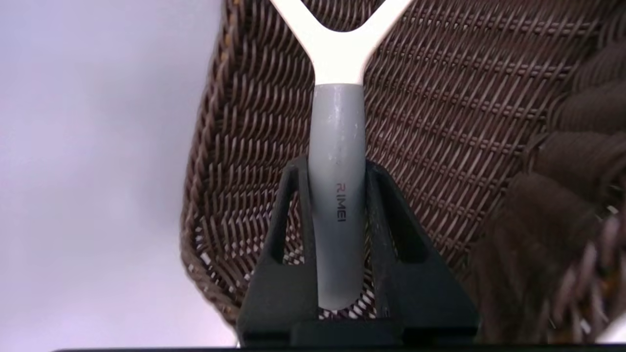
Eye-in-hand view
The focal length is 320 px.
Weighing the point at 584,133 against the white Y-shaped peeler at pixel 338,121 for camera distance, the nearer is the white Y-shaped peeler at pixel 338,121.
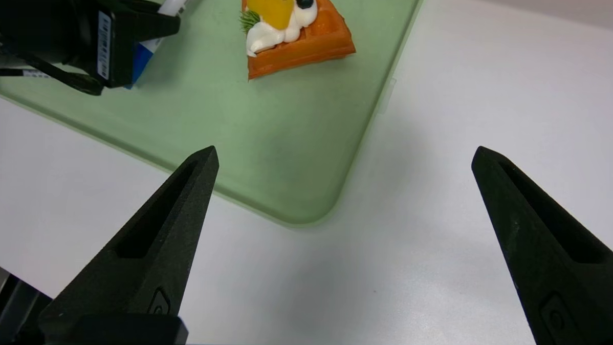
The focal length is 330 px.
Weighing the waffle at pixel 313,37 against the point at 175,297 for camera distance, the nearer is the point at 175,297.
